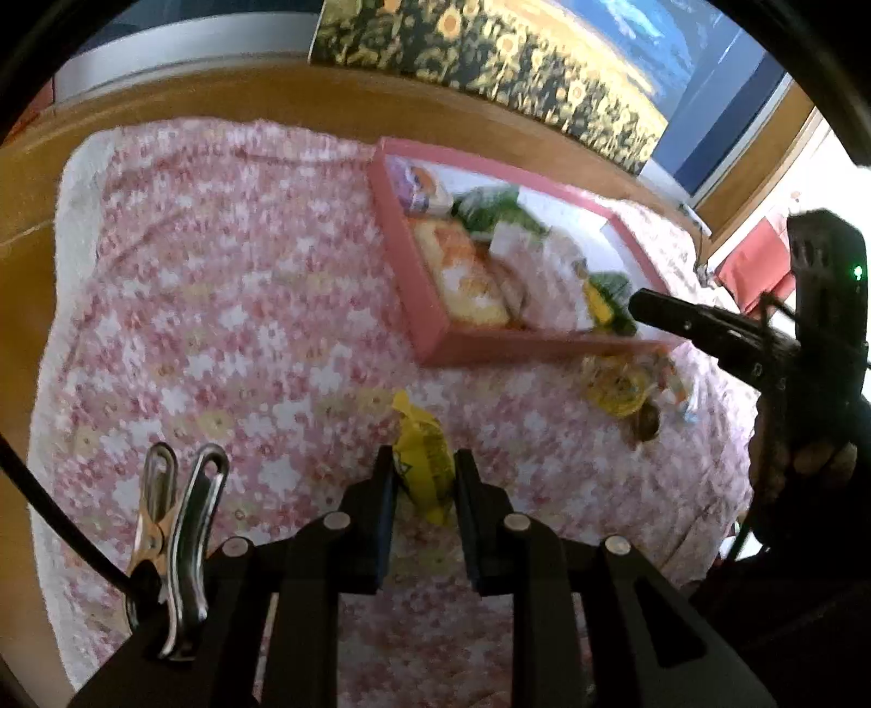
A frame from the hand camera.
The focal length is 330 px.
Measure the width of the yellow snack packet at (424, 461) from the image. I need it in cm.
1.8 centimetres
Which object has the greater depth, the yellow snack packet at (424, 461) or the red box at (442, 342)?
the red box
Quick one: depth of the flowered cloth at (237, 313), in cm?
12.4 centimetres
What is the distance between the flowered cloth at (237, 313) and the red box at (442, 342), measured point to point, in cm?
8.8 centimetres
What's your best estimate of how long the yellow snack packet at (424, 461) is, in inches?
2.0 inches
